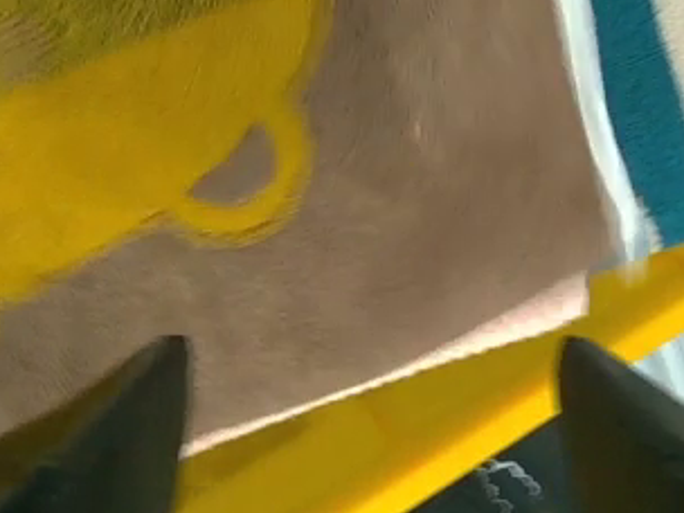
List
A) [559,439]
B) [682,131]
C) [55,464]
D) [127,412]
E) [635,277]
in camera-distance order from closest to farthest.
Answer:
[55,464], [127,412], [682,131], [635,277], [559,439]

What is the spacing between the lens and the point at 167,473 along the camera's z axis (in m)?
0.135

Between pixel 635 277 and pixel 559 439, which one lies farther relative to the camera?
pixel 559 439

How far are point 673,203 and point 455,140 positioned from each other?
102mm

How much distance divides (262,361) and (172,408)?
8.6 centimetres

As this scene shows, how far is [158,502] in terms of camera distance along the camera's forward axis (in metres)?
0.129

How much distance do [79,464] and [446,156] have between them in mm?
136

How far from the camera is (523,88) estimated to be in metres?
0.209

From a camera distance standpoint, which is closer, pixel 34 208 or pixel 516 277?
pixel 34 208

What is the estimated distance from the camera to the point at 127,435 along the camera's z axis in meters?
0.113

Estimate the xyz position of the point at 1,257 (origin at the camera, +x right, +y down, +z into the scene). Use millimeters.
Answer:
(-74, 0, 195)

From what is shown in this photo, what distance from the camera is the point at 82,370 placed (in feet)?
0.696

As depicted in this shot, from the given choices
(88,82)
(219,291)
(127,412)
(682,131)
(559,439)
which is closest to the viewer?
(127,412)

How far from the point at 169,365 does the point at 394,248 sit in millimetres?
94

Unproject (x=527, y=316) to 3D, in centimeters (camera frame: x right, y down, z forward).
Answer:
(5.3, 1.7, 25.2)

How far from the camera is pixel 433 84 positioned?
204 millimetres

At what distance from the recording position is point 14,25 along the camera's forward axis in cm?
17.5

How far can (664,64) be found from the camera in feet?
0.855

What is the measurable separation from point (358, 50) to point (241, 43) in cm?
2.6

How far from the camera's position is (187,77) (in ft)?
0.619

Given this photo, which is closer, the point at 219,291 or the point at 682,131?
the point at 219,291

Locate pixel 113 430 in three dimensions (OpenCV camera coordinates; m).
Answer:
(-0.028, 0.021, 0.108)

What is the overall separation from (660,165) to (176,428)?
0.188 metres
